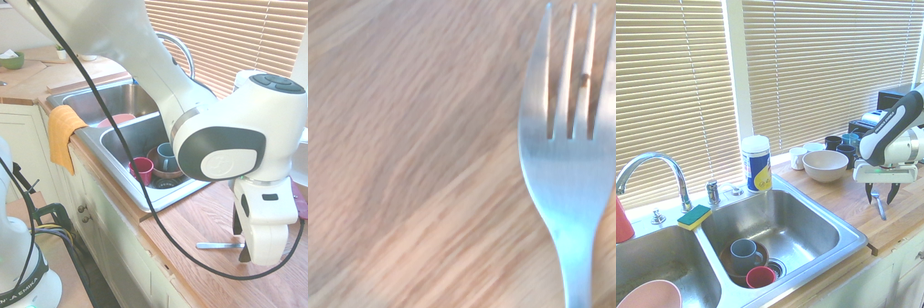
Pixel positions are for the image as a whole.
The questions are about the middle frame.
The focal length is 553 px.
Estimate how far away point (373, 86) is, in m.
0.154
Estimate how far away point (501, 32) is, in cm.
15.6
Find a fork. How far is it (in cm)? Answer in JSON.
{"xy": [571, 150], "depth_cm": 14.9}
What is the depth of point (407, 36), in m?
0.156
